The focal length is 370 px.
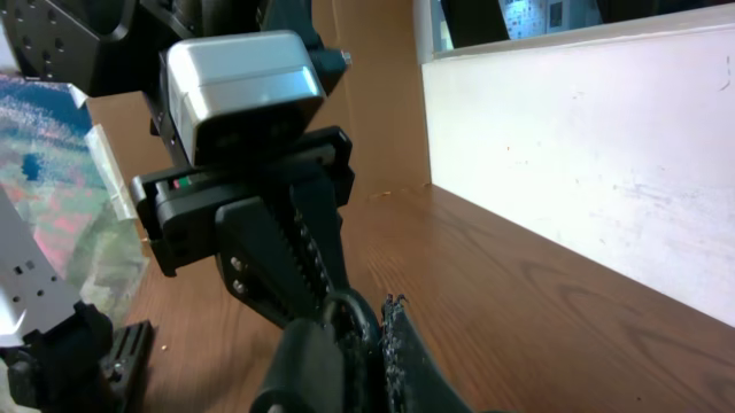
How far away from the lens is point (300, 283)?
0.147 meters

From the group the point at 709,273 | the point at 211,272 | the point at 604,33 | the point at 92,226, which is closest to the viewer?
the point at 709,273

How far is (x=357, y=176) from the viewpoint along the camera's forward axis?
107.0 centimetres

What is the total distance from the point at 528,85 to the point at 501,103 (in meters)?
0.086

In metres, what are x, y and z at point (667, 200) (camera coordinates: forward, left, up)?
(0.500, -0.411, 0.006)

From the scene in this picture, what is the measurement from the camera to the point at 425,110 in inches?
42.20

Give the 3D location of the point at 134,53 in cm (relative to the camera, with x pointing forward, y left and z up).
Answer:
(20.2, 12.6, 8.3)

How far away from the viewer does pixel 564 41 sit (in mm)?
608

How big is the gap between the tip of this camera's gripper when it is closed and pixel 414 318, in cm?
49.8

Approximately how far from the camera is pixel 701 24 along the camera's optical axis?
430mm

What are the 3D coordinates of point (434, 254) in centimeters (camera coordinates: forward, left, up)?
(73.8, -13.9, -9.8)

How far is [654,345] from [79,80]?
61.4cm

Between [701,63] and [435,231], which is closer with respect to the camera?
[701,63]

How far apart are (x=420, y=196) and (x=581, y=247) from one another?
463 mm

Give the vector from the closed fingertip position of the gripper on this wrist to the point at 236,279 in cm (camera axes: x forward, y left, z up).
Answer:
(8.0, 6.0, 0.0)

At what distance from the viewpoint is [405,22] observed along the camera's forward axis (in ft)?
3.257

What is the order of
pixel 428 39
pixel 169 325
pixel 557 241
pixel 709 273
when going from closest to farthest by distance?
pixel 709 273 → pixel 169 325 → pixel 557 241 → pixel 428 39

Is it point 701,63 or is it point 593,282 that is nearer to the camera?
point 701,63

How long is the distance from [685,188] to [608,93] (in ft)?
0.556

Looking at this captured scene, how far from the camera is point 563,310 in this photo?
0.534 meters

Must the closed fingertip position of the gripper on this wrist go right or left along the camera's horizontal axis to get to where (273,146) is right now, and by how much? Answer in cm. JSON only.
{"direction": "left", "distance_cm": 3.8}

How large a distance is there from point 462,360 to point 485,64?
0.608 m

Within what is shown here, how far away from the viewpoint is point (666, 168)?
0.492 metres

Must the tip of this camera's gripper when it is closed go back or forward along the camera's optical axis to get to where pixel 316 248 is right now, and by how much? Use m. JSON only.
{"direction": "forward", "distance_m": 0.061}

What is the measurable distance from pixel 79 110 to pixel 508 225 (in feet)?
3.245

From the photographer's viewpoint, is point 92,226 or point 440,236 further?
point 92,226

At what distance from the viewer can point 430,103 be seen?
1.050 metres
